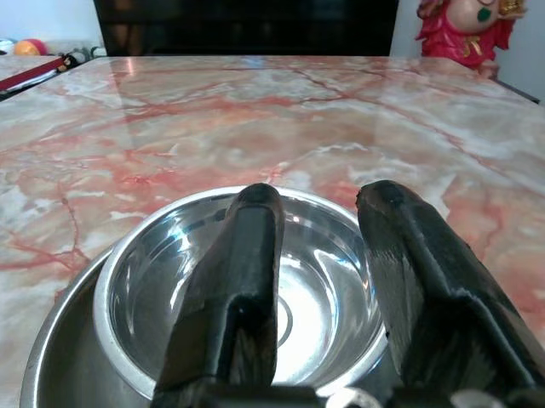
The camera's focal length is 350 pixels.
Which one is more in the foreground, the surface at (x=336, y=81) or the surface at (x=483, y=195)?
=> The surface at (x=483, y=195)
Estimate the real-world distance between the surface at (x=281, y=87) and the surface at (x=375, y=191). Use cm. A rough figure will do.
=> 54 centimetres
Check which of the surface at (x=375, y=191) and the surface at (x=124, y=136) is farther from the camera.
=> The surface at (x=124, y=136)
Would you say the surface at (x=157, y=345) is behind the surface at (x=281, y=87), depth-wise, from the camera's view? Reply YES or NO.
=> NO
